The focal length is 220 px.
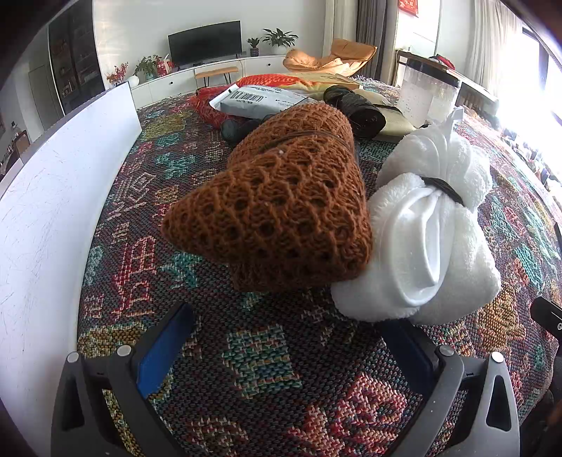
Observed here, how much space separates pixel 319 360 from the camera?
9.7 cm

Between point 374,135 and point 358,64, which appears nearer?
point 374,135

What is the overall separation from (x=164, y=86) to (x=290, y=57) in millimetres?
1524

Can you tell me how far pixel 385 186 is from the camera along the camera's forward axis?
0.285ft

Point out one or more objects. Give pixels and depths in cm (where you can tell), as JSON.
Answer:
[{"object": "white board", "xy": [53, 218]}, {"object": "grey parcel bag", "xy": [256, 100], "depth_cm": 18.9}, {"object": "patterned tablecloth", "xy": [260, 359], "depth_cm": 9.7}]

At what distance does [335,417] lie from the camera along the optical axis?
7.8cm

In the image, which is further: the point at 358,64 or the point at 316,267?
the point at 358,64

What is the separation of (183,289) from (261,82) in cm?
28.9

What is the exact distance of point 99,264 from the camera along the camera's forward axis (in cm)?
12.8

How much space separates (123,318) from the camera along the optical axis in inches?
4.15

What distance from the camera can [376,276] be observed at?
0.066 metres

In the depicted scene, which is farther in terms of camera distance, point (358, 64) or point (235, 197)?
point (358, 64)

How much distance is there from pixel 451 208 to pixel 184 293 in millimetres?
150

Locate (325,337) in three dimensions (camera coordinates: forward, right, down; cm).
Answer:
(10.4, 2.2, 5.0)

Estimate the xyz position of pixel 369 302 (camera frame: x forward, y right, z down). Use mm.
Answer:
(69, 29, 21)

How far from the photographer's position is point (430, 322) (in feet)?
0.250

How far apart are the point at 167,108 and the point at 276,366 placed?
495 mm

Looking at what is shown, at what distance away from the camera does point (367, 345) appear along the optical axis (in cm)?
10.1
